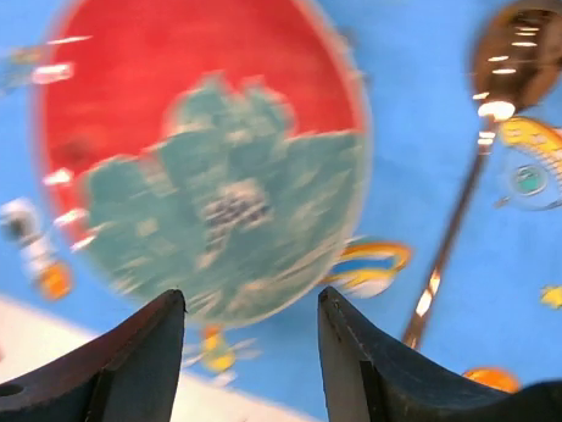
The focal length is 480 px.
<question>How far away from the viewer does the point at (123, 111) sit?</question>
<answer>about 30.0 cm</answer>
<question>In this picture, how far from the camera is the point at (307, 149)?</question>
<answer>about 26.3 cm</answer>
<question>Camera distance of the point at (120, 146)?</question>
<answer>about 30.7 cm</answer>
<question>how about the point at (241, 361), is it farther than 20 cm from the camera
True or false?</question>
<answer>true</answer>
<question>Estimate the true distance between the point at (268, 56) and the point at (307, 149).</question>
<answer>about 5.3 cm</answer>
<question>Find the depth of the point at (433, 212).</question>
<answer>about 25.6 cm</answer>
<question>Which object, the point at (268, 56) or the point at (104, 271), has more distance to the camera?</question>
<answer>the point at (104, 271)</answer>
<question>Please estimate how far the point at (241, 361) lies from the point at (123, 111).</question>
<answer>about 18.2 cm</answer>
